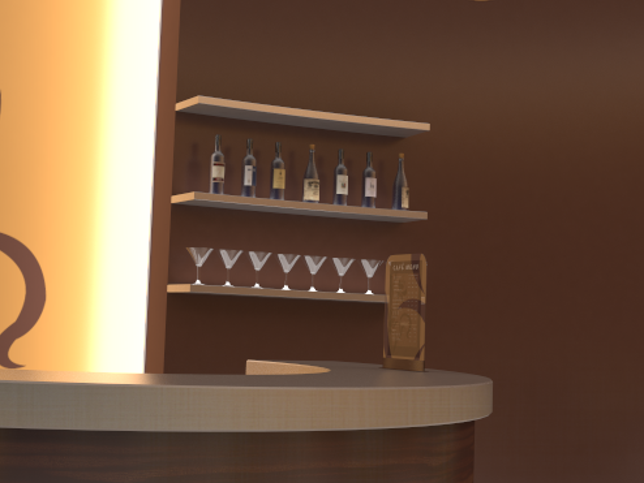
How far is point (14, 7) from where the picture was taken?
18.9 feet

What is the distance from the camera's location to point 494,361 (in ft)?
20.2

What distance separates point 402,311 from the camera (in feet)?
13.8

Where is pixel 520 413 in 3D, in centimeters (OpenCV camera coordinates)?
(103, 90, 618)

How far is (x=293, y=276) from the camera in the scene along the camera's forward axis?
5754mm

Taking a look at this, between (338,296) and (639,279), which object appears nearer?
(338,296)

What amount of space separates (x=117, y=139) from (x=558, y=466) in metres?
2.90

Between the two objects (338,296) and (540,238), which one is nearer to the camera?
(338,296)

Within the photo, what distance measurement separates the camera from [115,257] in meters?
6.10

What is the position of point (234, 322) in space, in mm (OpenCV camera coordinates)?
(-427, 391, 5587)

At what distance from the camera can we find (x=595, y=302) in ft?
20.8

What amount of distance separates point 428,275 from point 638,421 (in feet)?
4.58

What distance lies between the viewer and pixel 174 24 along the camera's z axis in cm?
556

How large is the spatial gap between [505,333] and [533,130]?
3.61 feet

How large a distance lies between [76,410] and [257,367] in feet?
6.84

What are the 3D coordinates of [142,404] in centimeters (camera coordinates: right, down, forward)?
(-39, 35, 248)

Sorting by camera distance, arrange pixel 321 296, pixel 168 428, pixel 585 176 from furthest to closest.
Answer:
pixel 585 176, pixel 321 296, pixel 168 428

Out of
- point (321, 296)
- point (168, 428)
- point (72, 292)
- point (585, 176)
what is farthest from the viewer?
point (585, 176)

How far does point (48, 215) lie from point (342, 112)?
159 cm

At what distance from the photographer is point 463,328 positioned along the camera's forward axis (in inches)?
241

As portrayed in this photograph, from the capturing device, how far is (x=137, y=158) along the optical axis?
6.20 metres

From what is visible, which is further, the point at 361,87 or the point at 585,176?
the point at 585,176

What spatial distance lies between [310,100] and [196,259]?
3.54 ft
